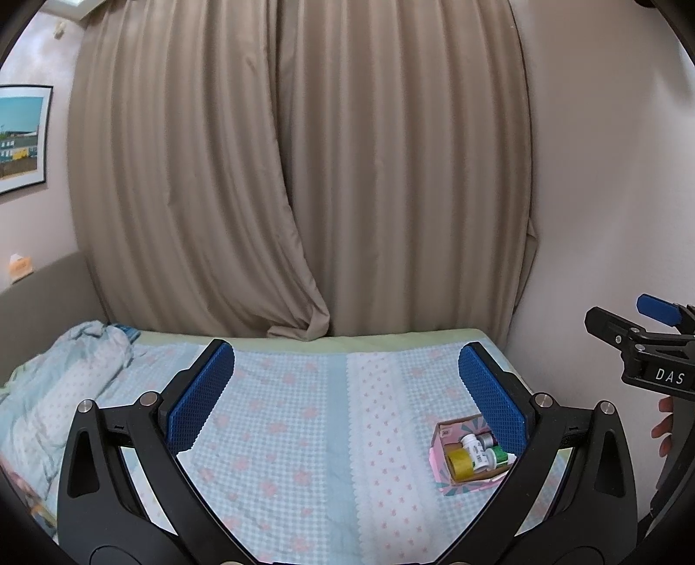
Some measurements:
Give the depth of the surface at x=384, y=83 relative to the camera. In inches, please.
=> 28.7 in
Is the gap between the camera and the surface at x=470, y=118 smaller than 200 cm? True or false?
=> True
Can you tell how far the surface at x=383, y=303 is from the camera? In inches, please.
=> 42.5 in
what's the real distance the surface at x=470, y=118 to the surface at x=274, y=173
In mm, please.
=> 706 mm
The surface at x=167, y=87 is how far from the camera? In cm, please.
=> 70.5 cm
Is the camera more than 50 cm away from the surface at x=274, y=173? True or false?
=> True
